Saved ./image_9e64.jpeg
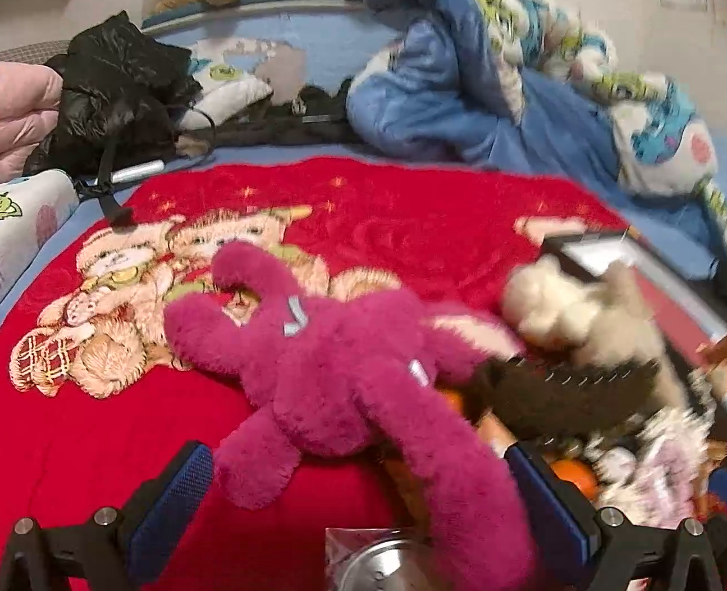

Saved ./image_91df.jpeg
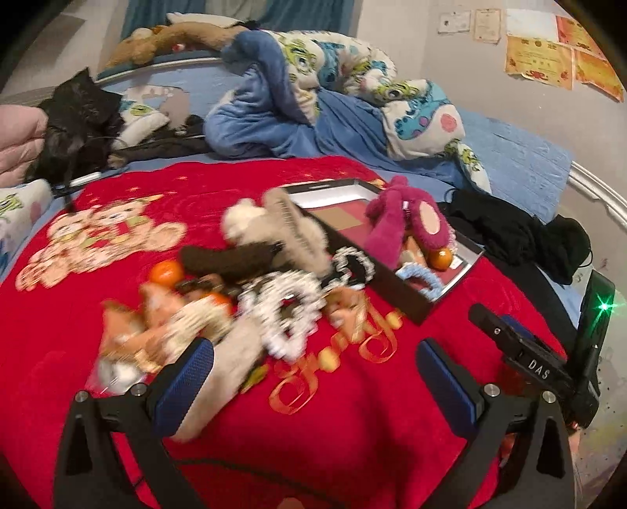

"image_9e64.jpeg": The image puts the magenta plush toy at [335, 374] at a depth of 0.123 metres.
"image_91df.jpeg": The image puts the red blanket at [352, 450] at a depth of 0.136 metres.
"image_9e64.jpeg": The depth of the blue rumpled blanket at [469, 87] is 0.664 metres.
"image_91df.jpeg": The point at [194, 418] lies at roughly 0.121 metres from the camera.
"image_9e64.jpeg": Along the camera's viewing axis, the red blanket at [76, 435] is 0.136 metres out.
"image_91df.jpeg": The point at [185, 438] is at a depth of 0.111 metres.
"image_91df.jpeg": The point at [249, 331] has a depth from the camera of 0.179 metres.
